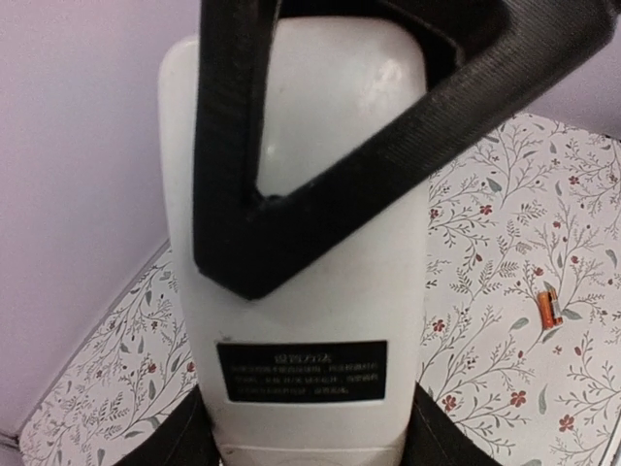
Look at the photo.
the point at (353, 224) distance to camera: 5.2 cm
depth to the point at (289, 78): 5.2 cm
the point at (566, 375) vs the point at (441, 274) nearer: The point at (566, 375)
